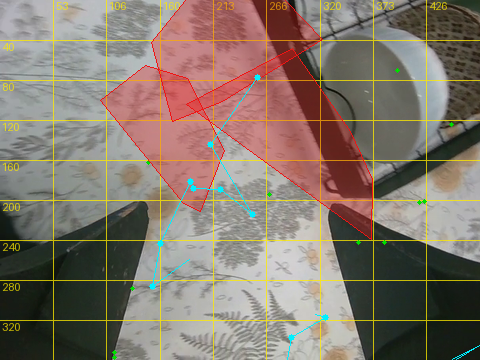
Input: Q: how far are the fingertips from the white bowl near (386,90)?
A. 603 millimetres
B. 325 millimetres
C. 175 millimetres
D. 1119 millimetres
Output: C
